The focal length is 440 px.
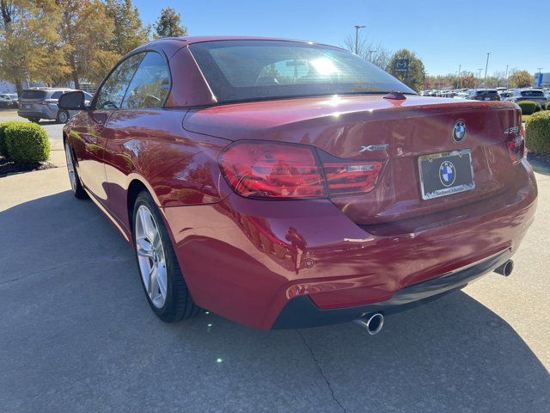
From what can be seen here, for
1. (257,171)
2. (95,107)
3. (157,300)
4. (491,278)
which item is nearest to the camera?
(257,171)

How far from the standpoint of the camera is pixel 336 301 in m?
1.76

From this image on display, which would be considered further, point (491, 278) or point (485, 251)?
point (491, 278)

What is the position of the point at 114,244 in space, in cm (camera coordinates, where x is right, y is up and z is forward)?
(-145, -35, 397)

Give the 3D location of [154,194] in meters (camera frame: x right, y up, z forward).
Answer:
(-0.65, 0.06, 2.37)

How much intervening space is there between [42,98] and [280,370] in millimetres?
22457

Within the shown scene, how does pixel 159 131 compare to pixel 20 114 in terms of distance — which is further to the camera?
pixel 20 114

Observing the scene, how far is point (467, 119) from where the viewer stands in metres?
2.03

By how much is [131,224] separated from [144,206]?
452 millimetres

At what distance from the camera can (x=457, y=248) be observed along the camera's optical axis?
1.93 meters

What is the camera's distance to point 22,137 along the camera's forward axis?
7617mm

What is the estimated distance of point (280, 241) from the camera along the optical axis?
165 centimetres

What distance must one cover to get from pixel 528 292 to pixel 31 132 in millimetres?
7847

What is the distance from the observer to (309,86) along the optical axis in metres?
2.47

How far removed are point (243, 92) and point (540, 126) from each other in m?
7.67

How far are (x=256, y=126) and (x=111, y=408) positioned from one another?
1.41 metres

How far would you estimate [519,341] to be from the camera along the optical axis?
2.39m

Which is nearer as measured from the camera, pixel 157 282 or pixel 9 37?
pixel 157 282

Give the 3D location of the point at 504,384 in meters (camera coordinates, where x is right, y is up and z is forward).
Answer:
(1.08, -0.84, 2.06)

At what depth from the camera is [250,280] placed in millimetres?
1787

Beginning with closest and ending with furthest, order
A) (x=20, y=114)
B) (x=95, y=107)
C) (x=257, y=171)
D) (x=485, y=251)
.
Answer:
(x=257, y=171) < (x=485, y=251) < (x=95, y=107) < (x=20, y=114)

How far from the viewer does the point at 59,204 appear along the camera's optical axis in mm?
5438

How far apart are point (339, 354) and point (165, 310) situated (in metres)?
0.99
